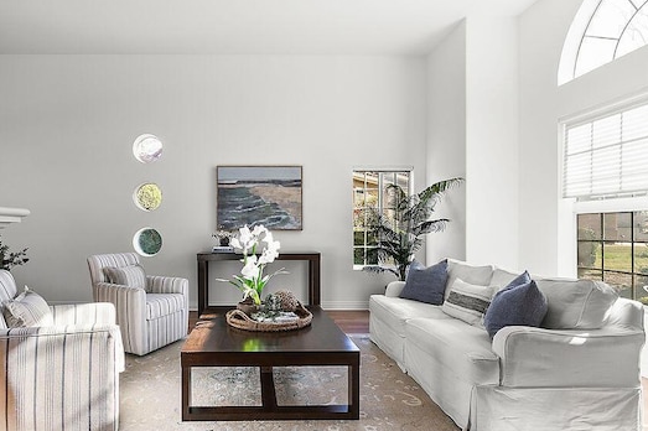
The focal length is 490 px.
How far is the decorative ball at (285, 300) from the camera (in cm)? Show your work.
Opposite edges: (275, 302), (300, 302)
Actual size ≈ 18.1 cm
Apparent size = 300 − 275 = 25 px
Distance = focal length × actual size ÷ apparent size = 490 × 18.1 ÷ 25 = 354.8 cm
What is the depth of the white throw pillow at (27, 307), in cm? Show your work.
Opposite edges: (3, 308), (50, 308)
Actual size ≈ 25.2 cm
Apparent size = 50 − 3 = 47 px
Distance = focal length × actual size ÷ apparent size = 490 × 25.2 ÷ 47 = 262.7 cm
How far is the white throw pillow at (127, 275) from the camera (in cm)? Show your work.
Opposite edges: (103, 271), (146, 277)
Actual size ≈ 38.7 cm
Apparent size = √((146 − 103)² + (277 − 271)²) = 43 px
Distance = focal length × actual size ÷ apparent size = 490 × 38.7 ÷ 43 = 441.0 cm
